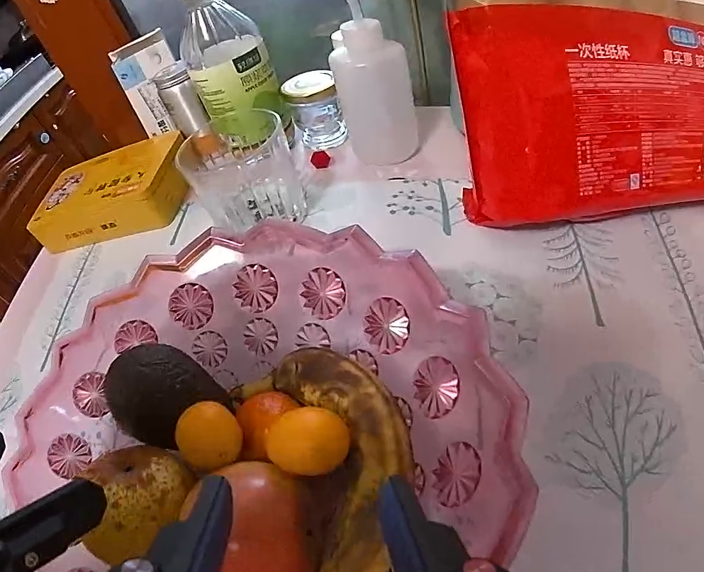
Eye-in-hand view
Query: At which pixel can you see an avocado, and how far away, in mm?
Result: (156, 389), 201 mm
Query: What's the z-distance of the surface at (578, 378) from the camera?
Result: 232 mm
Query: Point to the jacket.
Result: I don't see the jacket anywhere in the frame.
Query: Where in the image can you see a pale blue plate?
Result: I can't see the pale blue plate here.
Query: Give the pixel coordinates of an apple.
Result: (265, 537)
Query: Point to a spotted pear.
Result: (135, 502)
